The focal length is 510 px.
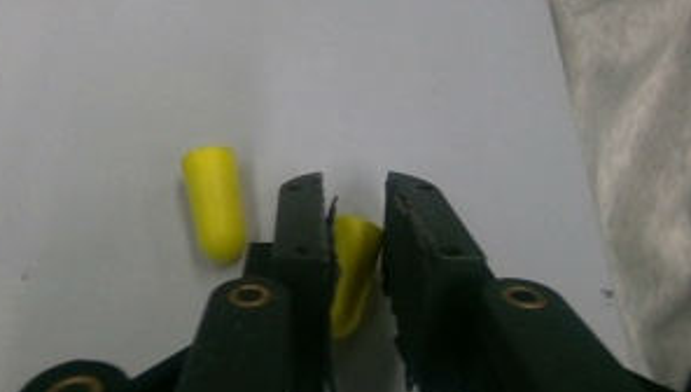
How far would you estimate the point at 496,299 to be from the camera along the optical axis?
0.226 ft

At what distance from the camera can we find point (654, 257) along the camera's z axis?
0.203m

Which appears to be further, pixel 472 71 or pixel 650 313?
pixel 650 313

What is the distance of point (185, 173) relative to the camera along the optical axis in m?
0.108

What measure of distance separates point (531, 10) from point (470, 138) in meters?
0.044

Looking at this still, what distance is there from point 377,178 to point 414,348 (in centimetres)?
5.0

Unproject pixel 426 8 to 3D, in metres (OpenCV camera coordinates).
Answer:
(0.022, -0.051, 0.138)

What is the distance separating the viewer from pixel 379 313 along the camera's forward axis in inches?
4.06

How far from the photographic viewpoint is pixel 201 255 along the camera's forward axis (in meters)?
0.111

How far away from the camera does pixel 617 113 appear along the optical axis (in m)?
0.214

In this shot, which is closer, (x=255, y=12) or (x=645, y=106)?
(x=255, y=12)

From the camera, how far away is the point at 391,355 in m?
0.107

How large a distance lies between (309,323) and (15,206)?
8.3 centimetres

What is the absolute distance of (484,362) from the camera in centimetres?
7.1

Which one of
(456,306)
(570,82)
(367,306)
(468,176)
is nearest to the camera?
(456,306)

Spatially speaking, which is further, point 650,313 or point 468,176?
point 650,313

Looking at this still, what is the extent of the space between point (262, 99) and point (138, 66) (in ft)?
0.111

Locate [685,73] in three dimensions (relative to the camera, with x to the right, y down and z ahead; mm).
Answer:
(137, -50, 213)

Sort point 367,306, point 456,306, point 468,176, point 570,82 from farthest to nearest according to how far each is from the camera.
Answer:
point 570,82, point 468,176, point 367,306, point 456,306

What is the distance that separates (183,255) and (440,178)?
6.2cm

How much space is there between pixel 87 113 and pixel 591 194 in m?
0.124

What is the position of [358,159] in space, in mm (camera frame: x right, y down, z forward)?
(3, -9, 122)

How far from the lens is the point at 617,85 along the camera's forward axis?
208 mm
